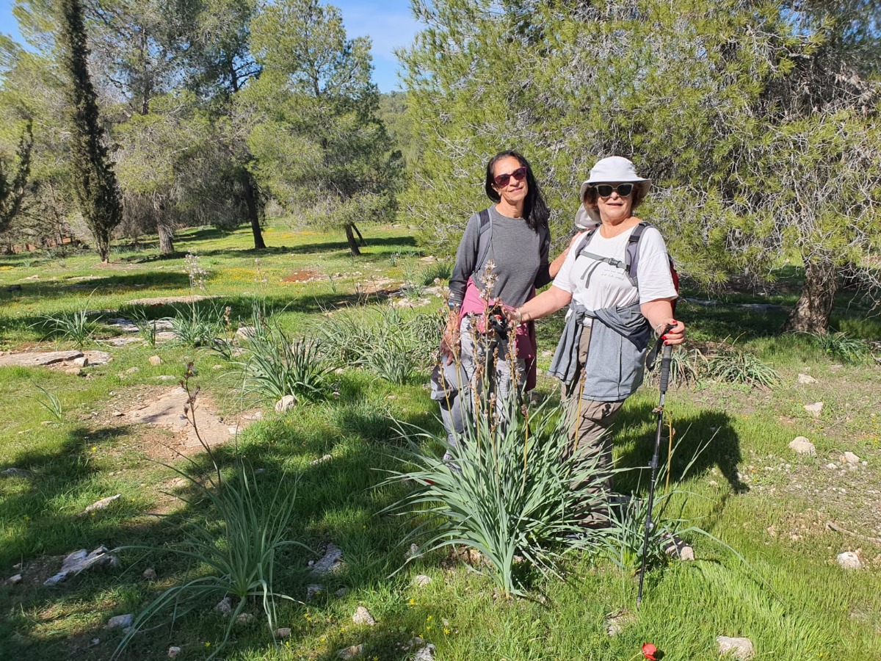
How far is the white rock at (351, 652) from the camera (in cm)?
228.1
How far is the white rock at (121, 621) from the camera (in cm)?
247.7
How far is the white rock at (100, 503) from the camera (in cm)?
346.9
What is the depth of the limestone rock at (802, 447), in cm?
429.3
